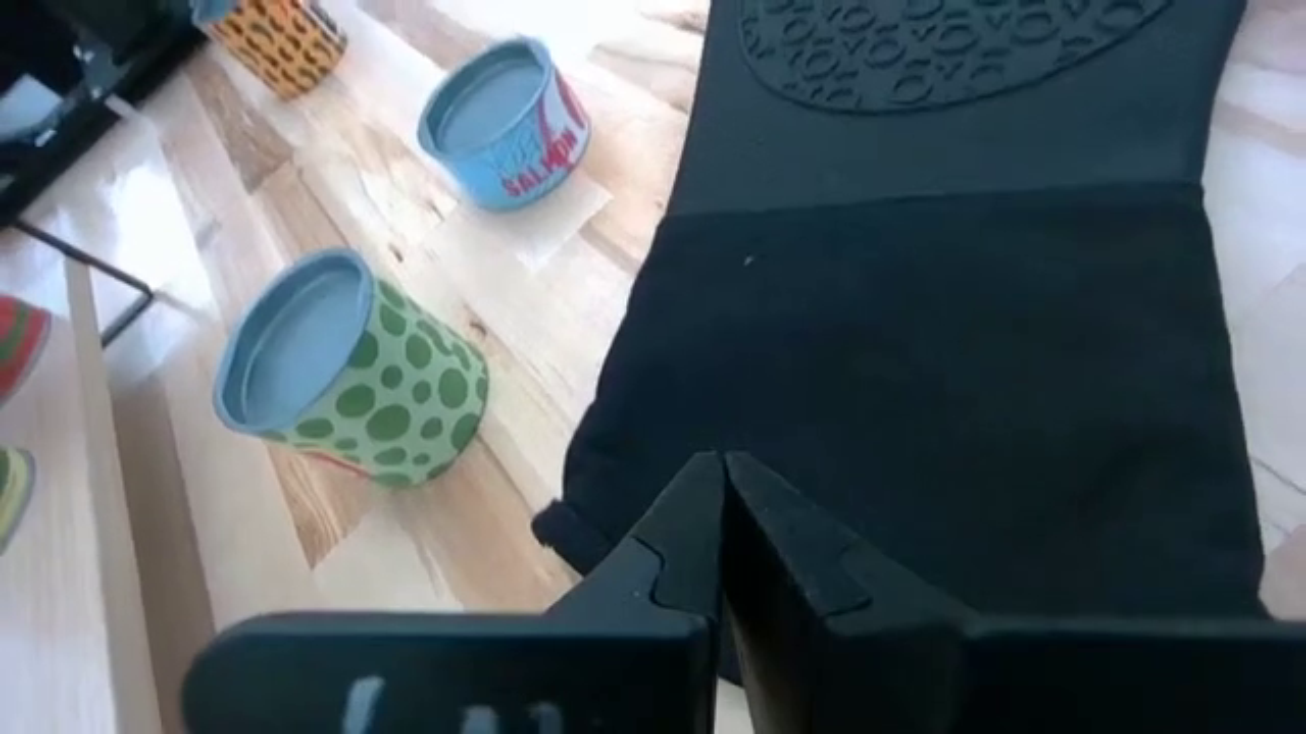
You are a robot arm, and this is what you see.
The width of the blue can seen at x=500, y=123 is 6 cm.
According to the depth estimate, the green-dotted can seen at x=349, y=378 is 19 cm from the camera.
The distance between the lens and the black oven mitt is 16 cm.
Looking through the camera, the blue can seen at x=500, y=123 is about 27 cm away.
